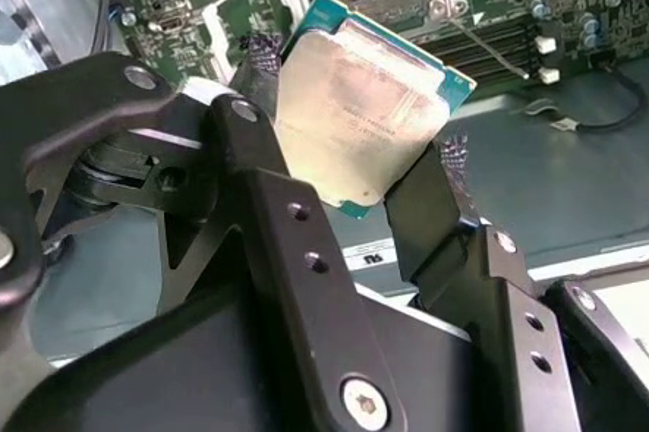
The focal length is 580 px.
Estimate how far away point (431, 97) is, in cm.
13.8
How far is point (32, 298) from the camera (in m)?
0.062
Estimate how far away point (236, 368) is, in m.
0.066
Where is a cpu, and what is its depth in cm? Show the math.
Pixel: (364, 106)
Edges: (280, 68), (419, 153)
Apparent size = √((419 - 280)² + (153 - 68)²) = 163 px
True size ≈ 4.0 cm
Distance = focal length · true size / apparent size = 580 · 4.0 / 163 = 14.2 cm
